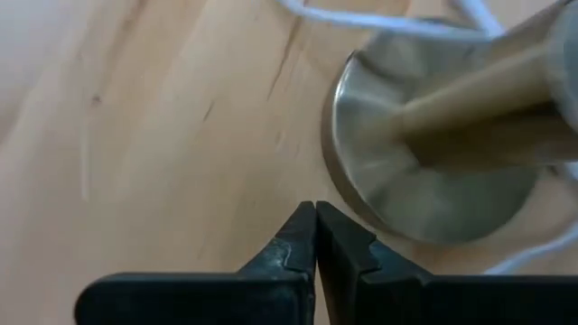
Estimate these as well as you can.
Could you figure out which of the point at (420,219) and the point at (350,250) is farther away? As for the point at (420,219) and the point at (350,250), the farther away is the point at (420,219).
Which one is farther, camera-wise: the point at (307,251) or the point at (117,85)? Seen from the camera, of the point at (307,251) and the point at (117,85) the further one is the point at (117,85).
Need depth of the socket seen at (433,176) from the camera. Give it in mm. In this image, the depth of the socket seen at (433,176) is roughly 131 millimeters.
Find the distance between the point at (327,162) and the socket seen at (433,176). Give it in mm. As the crow flies, the point at (327,162) to the socket seen at (433,176) is 48 millimeters.
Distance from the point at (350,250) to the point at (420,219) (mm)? Going straight from the point at (420,219) to the point at (350,250) covers 75 millimeters.
